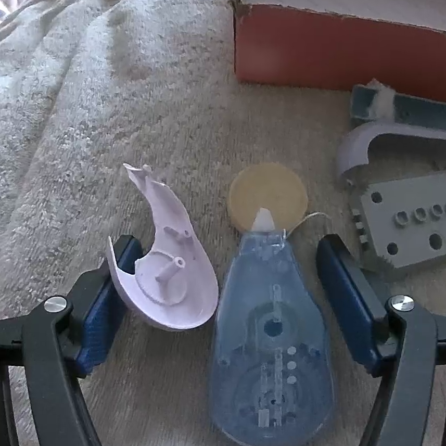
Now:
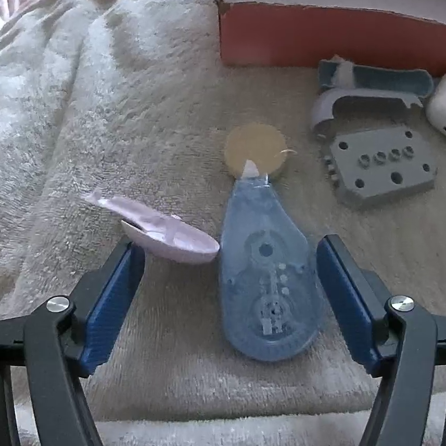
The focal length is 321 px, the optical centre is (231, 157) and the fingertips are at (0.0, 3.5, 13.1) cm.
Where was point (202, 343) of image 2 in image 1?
[179, 429]
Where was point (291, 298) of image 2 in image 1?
[297, 388]
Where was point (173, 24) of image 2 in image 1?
[182, 26]
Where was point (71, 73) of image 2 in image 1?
[59, 78]
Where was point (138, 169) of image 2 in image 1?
[120, 208]
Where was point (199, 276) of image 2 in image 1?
[181, 355]
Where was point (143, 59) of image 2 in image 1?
[143, 66]
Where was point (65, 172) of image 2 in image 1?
[33, 204]
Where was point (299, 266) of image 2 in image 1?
[312, 347]
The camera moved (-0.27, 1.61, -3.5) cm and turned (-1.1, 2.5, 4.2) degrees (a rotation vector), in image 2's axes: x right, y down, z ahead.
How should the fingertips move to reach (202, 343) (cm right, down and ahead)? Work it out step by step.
Same point in image 1: (179, 429)
Lens distortion: too large to triangulate
Estimated depth ≈ 11.4 cm
Right of the camera ≈ -1.2 cm
Down from the camera ≈ 7.5 cm
From the fingertips = (right, down, depth) − fingertips = (-1.2, 7.5, 11.4) − (0.0, 3.5, 13.1) = (-1.2, 4.0, -1.7) cm
Between the fingers? no
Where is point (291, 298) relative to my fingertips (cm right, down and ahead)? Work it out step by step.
Same point in image 1: (297, 388)
Lens distortion: too large to triangulate
Estimated depth ≈ 11.4 cm
Right of the camera ≈ 2.3 cm
Down from the camera ≈ 5.5 cm
From the fingertips = (right, down, depth) − fingertips = (2.3, 5.5, 11.4) − (0.0, 3.5, 13.1) = (2.3, 2.0, -1.7) cm
Between the fingers? maybe
